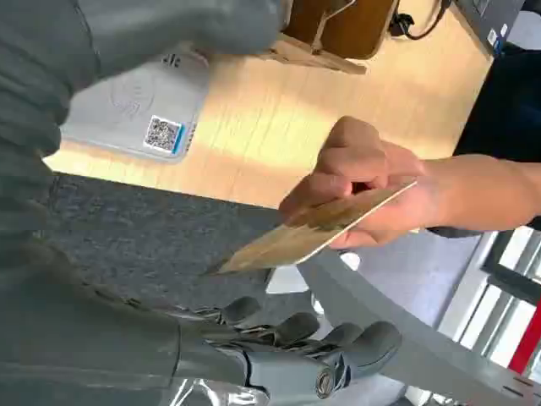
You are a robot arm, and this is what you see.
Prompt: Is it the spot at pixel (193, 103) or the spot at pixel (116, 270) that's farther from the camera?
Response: the spot at pixel (116, 270)

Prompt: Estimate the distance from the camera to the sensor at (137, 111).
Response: around 24.9cm

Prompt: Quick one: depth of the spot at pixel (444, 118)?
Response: around 53.0cm

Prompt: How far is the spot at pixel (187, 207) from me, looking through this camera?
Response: around 119.1cm

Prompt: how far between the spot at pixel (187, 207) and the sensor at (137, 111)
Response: around 96.2cm

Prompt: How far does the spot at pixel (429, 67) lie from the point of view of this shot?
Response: around 45.9cm

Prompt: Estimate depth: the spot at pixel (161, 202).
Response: around 113.1cm

